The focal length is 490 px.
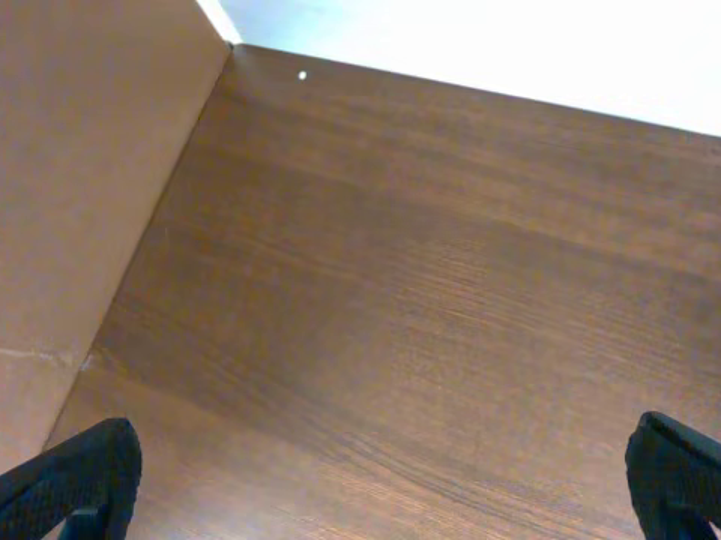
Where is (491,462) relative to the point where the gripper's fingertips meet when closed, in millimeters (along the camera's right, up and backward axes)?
(114, -141, -339)

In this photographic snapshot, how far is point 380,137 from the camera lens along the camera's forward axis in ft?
1.817

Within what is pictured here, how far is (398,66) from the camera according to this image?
55.9 centimetres

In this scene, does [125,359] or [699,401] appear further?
[125,359]

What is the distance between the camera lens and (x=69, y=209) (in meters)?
0.493

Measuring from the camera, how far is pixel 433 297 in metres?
0.489

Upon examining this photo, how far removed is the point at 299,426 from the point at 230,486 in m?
0.088

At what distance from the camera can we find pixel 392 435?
1.509 feet

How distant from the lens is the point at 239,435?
493 mm

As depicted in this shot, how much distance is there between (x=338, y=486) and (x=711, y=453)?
43.1 centimetres

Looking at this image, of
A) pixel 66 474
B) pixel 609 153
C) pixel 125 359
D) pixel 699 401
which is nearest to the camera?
pixel 66 474

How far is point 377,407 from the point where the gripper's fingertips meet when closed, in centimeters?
38.9

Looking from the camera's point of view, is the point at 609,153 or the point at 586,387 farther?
the point at 609,153

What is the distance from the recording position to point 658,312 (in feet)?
1.435

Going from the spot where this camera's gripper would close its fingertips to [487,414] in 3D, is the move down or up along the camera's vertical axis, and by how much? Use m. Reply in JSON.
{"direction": "down", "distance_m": 0.101}

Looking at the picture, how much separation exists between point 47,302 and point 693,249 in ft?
2.075

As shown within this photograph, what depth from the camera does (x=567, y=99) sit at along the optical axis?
50.3 centimetres

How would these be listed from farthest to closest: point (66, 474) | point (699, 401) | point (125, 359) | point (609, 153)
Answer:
point (125, 359), point (609, 153), point (699, 401), point (66, 474)

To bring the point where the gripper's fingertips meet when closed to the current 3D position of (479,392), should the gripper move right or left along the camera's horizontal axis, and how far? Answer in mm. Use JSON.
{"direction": "right", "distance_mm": 108}

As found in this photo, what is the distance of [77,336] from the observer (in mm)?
541

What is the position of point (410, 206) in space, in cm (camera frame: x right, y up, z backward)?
(5.5, 6.8, -52.2)

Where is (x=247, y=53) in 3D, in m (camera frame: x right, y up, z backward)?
(-0.143, 0.276, -0.630)

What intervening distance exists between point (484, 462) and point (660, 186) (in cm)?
32.2

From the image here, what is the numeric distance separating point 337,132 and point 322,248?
14.1cm

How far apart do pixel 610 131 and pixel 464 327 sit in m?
0.260

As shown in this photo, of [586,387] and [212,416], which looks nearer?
[586,387]

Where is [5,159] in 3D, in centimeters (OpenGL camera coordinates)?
(-29.7, 9.3, -42.6)
